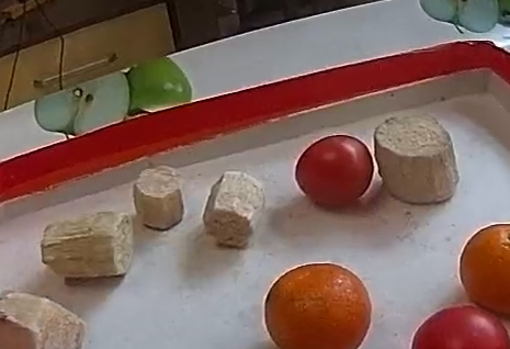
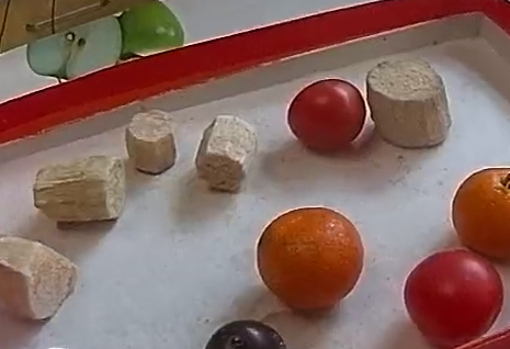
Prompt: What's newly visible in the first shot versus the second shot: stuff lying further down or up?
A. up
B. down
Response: A.

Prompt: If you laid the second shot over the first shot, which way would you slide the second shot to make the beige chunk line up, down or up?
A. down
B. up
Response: A.

